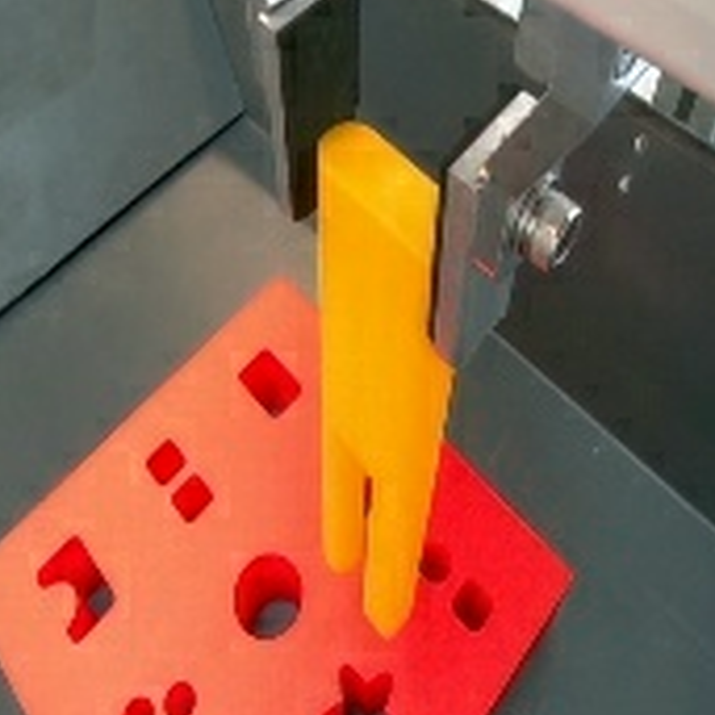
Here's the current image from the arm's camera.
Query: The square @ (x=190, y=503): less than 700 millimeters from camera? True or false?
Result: True
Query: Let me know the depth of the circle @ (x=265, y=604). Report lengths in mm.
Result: 371 millimeters or so.
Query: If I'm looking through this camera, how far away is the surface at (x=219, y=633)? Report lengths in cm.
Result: 32.5 centimeters.
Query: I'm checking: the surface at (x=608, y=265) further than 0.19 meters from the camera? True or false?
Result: True
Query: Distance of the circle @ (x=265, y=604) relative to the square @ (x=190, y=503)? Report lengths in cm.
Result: Roughly 6.1 centimeters.
